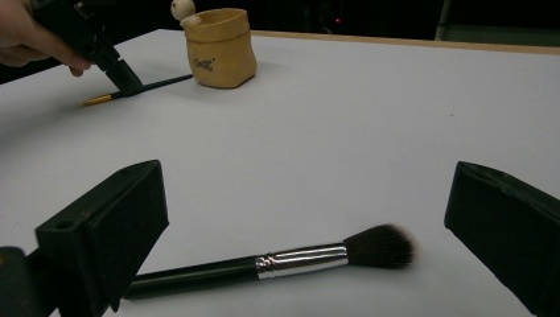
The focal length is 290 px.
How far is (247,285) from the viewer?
0.15 metres

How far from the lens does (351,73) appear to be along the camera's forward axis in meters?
0.34

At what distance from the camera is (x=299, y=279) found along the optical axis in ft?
0.49

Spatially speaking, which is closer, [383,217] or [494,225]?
[494,225]

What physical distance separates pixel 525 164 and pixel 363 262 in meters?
0.15

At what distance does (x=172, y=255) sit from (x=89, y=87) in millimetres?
367

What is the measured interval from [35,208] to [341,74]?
12.76 inches

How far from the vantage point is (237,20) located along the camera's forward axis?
0.31m

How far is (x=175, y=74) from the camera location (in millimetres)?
421

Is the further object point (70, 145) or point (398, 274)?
point (70, 145)

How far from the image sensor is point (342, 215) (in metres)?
0.18

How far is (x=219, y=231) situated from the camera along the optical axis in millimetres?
180

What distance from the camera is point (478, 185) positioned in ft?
0.26

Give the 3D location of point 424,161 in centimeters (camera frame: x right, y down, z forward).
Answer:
(10.8, 0.2, 20.7)

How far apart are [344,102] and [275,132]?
3.25 inches

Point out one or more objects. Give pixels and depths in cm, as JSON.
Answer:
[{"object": "makeup brush", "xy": [278, 259], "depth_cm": 14.5}]

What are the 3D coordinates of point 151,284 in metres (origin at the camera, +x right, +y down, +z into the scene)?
(-0.065, 0.065, 0.147)

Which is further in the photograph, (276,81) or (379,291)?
(276,81)
